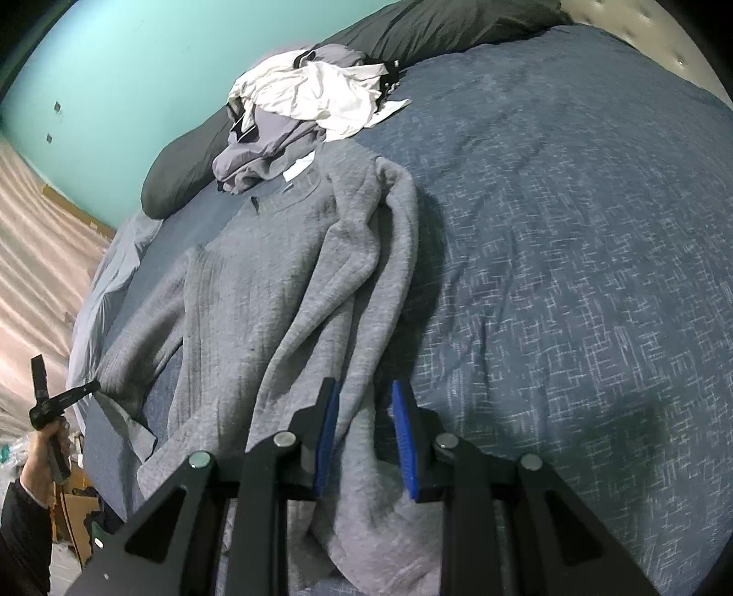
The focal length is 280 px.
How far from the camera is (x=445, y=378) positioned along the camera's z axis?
195 mm

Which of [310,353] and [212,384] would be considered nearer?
[310,353]

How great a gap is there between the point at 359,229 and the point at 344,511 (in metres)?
0.217

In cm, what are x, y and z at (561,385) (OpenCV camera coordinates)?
(12.8, 4.6, 14.7)

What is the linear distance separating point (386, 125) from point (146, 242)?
1225mm

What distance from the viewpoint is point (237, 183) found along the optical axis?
56.8cm

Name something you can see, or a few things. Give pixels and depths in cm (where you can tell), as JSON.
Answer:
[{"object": "turquoise wall", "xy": [138, 69]}, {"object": "dark blue patterned bedspread", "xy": [572, 275], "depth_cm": 17.6}, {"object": "pinkish striped curtain", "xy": [41, 275]}, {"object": "grey knitted sweater", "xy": [275, 294], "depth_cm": 24.8}]

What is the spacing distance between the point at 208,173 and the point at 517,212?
1.035 meters

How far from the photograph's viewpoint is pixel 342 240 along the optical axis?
263 millimetres

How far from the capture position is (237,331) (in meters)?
0.330

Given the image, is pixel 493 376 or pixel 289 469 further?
pixel 493 376

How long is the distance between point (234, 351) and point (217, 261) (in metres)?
0.207

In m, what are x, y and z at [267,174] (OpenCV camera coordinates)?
(-0.217, -0.314, 0.546)

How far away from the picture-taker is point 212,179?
33.78 inches

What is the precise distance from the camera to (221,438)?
0.197m

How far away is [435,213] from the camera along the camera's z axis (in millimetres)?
273

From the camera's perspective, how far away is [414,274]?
252mm

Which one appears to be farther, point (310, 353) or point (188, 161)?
point (188, 161)
